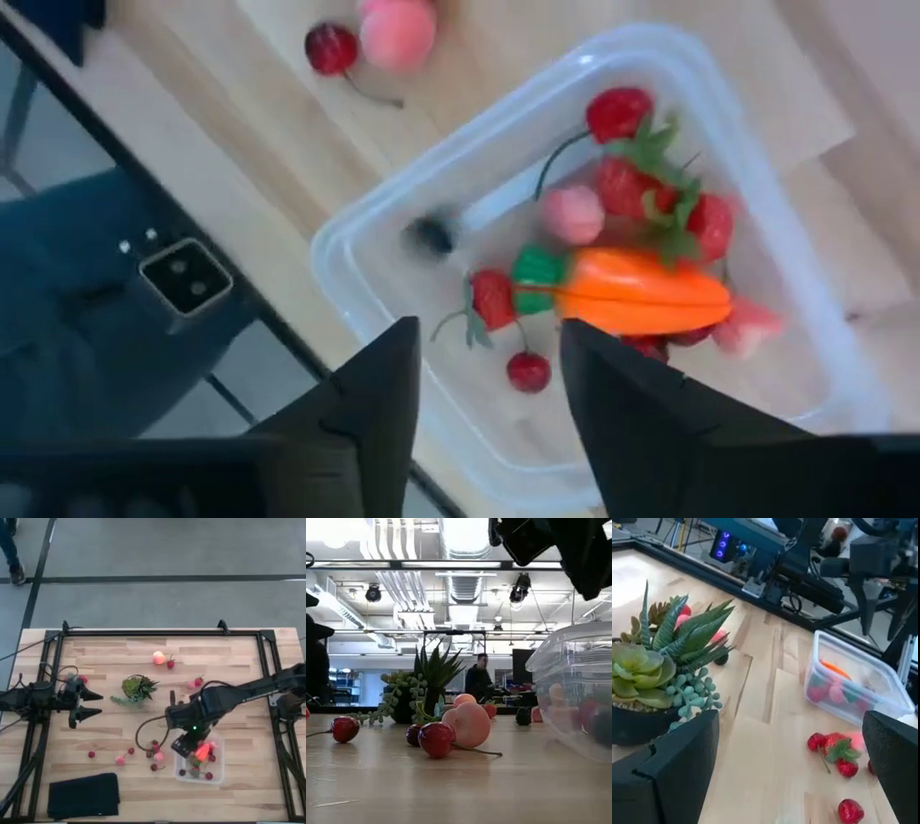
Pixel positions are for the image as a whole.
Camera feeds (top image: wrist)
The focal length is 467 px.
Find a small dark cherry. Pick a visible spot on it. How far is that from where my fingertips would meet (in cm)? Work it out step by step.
Where the fingertips would meet: pixel (505, 340), depth ≈ 10.9 cm
Small dark cherry: pixel (529, 370), depth ≈ 25.8 cm
Ahead = object depth − fingertip depth = 25.8 − 10.9 = 14.9 cm
Right of the fingertips ≈ 2.8 cm
Down from the fingertips ≈ 4.2 cm
Straight-line distance = √(ahead² + right² + down²) = √(14.9² + 2.8² + 4.2²) = 15.7 cm
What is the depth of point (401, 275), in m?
0.28
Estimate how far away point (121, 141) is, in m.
0.30
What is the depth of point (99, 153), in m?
0.31
